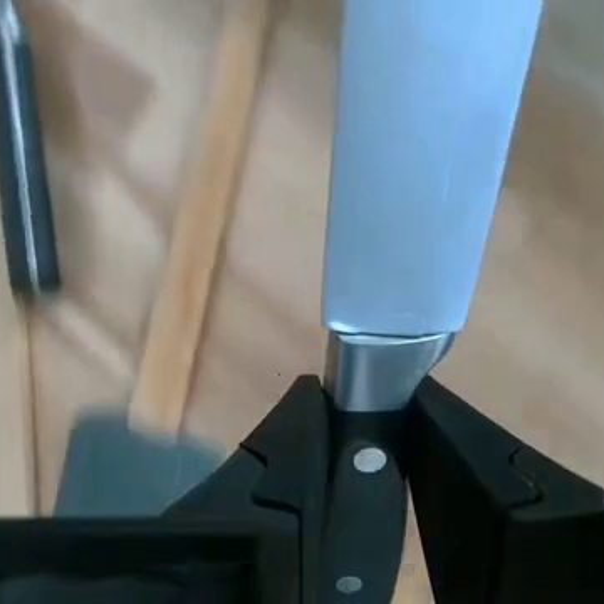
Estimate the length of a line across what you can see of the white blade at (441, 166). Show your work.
Physical size ~ 2.4 cm
Edges: (333, 158), (502, 171)
Size in the image = sqrt((502 - 333)**2 + (171 - 158)**2) = 169 px
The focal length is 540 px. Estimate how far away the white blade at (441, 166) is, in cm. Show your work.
Depth = focal length * physical size / size in the image = 540 * 2.4 / 169 = 7.7 cm
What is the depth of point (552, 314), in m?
0.17
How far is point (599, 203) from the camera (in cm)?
17.2
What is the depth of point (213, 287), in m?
0.20
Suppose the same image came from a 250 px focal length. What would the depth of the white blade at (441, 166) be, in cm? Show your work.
Depth = focal length * physical size / size in the image = 250 * 2.4 / 169 = 3.6 cm
